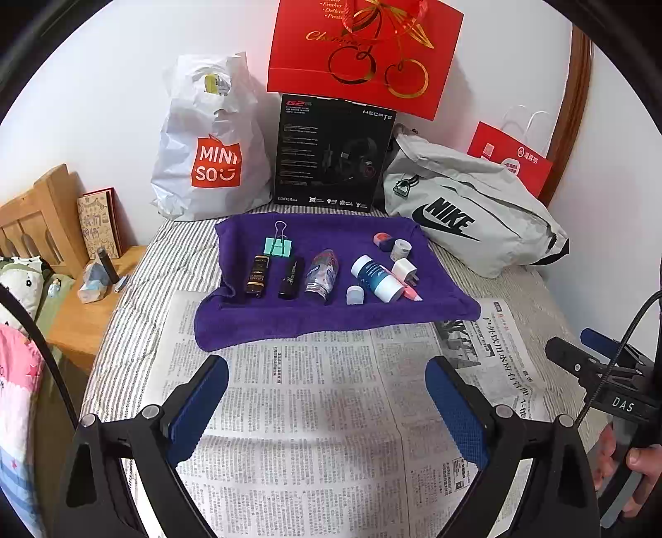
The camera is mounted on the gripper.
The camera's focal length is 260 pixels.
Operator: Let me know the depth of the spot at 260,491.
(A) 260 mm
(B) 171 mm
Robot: B
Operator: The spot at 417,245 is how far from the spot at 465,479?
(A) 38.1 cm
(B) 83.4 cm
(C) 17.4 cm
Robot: A
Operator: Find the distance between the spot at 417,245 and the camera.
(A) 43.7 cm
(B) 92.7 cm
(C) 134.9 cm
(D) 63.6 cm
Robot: A
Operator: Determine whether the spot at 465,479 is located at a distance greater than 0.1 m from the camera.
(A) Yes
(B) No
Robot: A
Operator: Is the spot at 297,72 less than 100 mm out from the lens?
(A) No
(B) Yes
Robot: A
